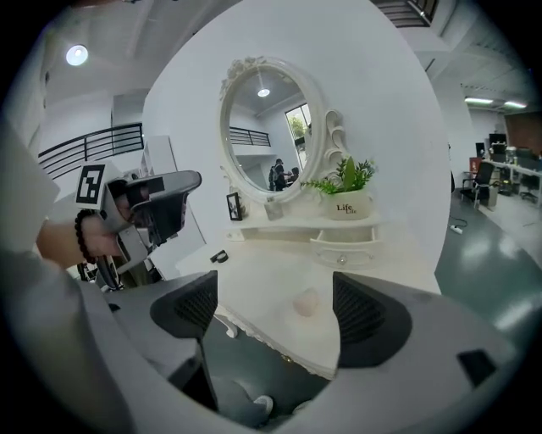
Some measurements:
1. Estimate depth: the spot at 290,174. A rough figure will do.
The spot at 290,174 sits 53 cm from the camera.
2. Where along the depth axis is the spot at 274,199, counting from the camera? A rough figure will do.
From where the picture was taken, the spot at 274,199 is about 53 cm away.
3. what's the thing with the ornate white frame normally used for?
It's a mirror, used for looking at your own reflection.
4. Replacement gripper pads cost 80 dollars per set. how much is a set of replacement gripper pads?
A set costs 80 dollars.
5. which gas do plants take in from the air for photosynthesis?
Plants take in carbon dioxide for photosynthesis.
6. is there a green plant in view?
Yes, there's a green plant in view.
7. How far does the spot located at 305,301 lie from the point of view of this shot? A rough figure will do.
Along the camera's viewing axis, the spot located at 305,301 is 22 cm out.
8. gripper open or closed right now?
It's open.
9. whats closer to the camera the spot at 284,198 or the spot at 186,160
Measured from the camera, the closer of the spot at 284,198 and the spot at 186,160 is the spot at 284,198.
